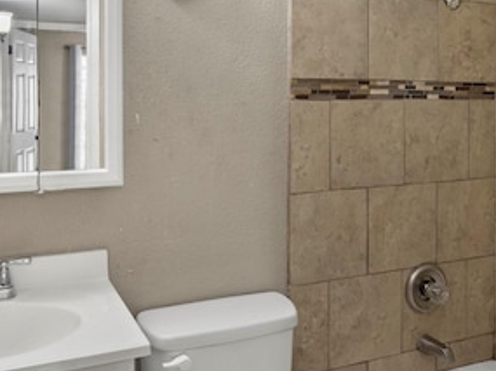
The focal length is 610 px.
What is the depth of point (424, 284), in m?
2.10
